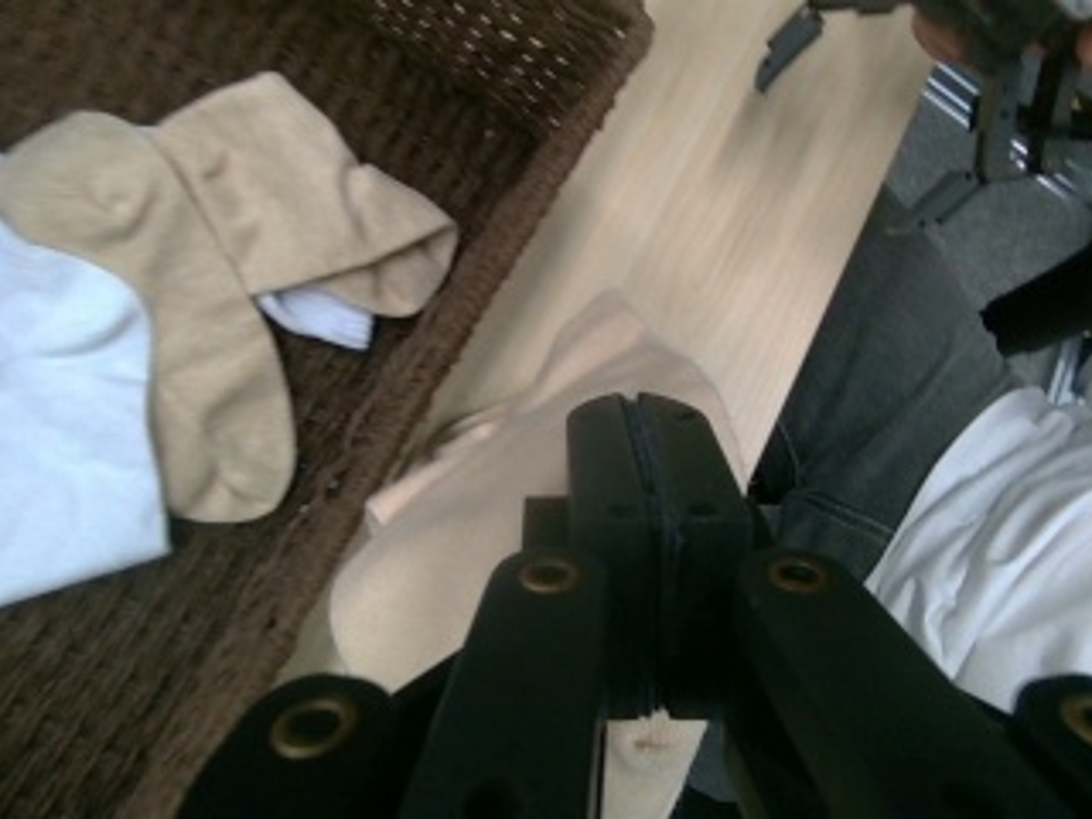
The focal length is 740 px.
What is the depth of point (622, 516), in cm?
8.4
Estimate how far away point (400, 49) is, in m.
0.336
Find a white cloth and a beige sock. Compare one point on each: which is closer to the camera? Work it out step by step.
White cloth: pixel (1083, 557), depth ≈ 39.1 cm
Beige sock: pixel (83, 185), depth ≈ 27.0 cm
Compare the depths: 27.0 < 39.1
Answer: beige sock
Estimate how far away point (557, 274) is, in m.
0.360
